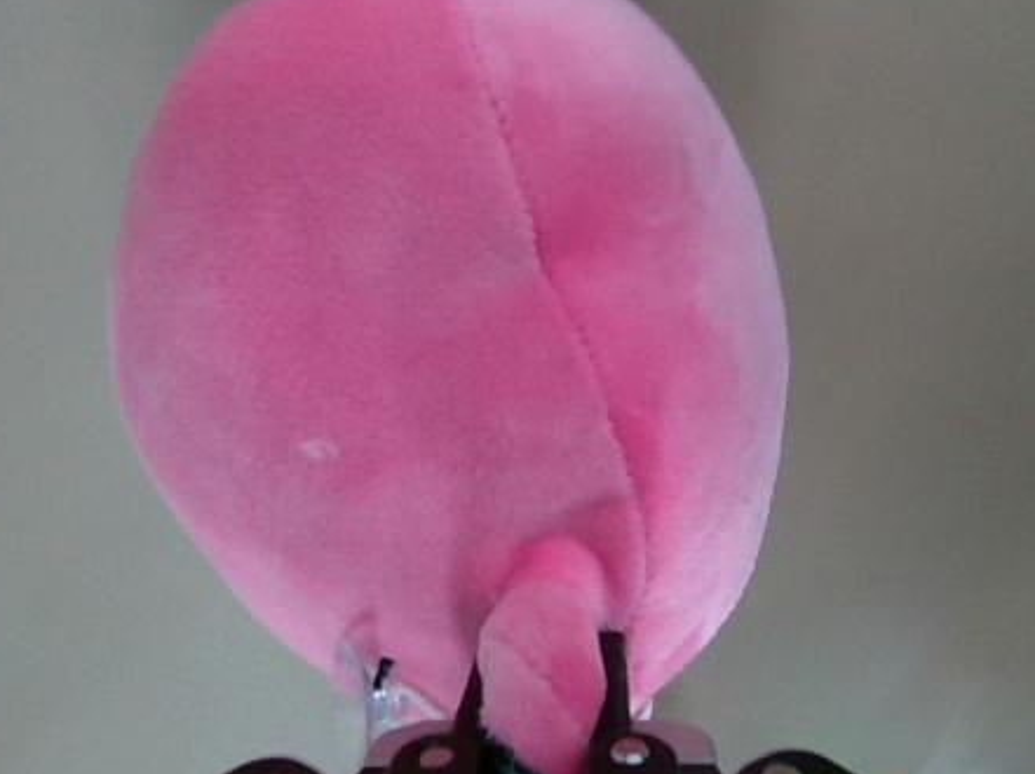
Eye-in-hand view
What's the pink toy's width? 5.5 inches
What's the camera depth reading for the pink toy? 6.3 inches
